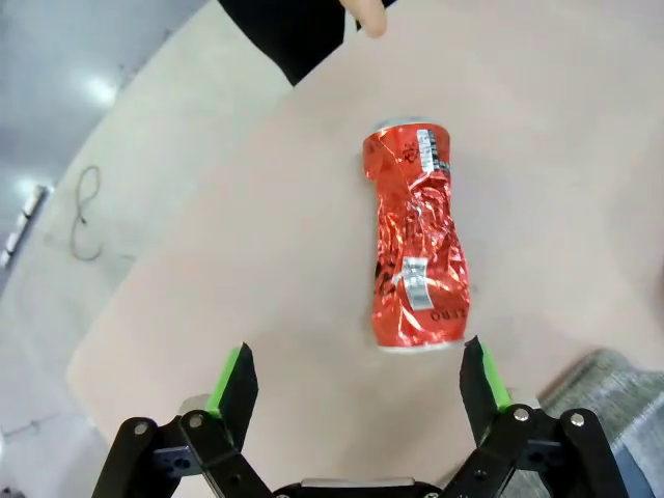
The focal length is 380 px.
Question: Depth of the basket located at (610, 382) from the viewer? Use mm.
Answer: Around 168 millimetres.

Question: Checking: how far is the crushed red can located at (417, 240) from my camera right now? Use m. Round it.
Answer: Around 0.20 metres.

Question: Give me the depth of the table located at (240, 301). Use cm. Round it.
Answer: Around 25 centimetres.

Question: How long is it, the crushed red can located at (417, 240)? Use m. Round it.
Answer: Around 0.12 metres.

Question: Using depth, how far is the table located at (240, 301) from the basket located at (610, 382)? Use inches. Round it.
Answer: Around 10 inches.

